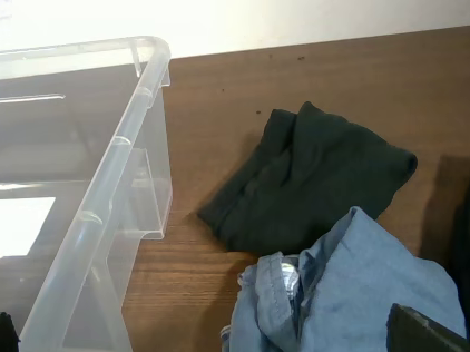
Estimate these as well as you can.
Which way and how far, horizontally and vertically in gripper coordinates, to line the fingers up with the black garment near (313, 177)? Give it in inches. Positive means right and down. (4, 1)
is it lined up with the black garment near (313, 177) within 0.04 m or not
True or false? False
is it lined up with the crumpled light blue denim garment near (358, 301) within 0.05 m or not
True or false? False
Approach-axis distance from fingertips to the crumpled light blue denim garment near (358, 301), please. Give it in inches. 3
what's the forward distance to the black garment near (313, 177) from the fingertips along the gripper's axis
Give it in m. 0.18
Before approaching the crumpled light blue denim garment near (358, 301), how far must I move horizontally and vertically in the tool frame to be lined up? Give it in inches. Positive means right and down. (3, 2)
